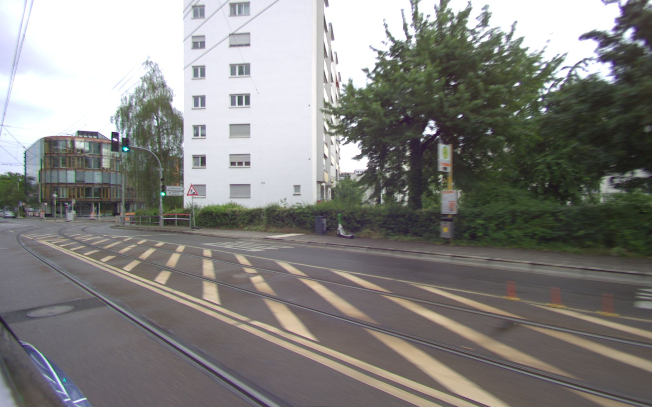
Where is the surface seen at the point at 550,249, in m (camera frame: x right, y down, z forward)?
(6.93, 1.37, 10.23)

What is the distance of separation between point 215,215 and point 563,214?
19348 millimetres

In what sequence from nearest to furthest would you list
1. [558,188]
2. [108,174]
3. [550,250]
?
[550,250] → [558,188] → [108,174]

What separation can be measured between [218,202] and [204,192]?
164 cm

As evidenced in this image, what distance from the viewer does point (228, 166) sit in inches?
1250

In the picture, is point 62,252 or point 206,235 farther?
point 206,235

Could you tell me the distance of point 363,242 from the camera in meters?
13.6

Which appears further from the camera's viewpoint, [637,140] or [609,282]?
[637,140]

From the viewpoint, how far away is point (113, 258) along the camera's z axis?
10649 mm

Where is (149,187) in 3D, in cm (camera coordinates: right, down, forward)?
(-1805, -156, 3567)

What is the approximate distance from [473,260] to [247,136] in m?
26.1

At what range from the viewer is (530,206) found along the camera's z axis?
11.4 meters

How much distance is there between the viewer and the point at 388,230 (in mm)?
14379

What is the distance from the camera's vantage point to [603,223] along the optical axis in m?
9.47

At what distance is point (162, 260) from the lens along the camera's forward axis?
1021cm

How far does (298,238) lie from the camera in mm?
16127

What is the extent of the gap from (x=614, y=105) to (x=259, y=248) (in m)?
12.0

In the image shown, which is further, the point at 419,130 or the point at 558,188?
the point at 558,188

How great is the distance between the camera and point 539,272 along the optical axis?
26.6 ft

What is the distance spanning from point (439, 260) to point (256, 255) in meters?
5.74

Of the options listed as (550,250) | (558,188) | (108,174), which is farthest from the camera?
(108,174)

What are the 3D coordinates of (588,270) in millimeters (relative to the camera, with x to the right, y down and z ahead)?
(5968, 1475, 7554)

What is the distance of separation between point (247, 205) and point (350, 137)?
14.7m
